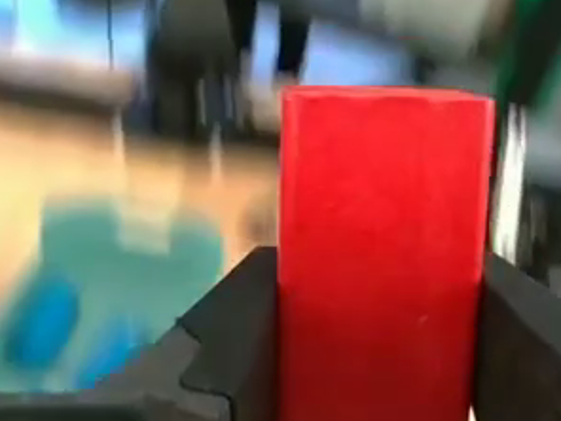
For my lab report, what is the width of the blue block at (44,319)?
about 4.3 cm
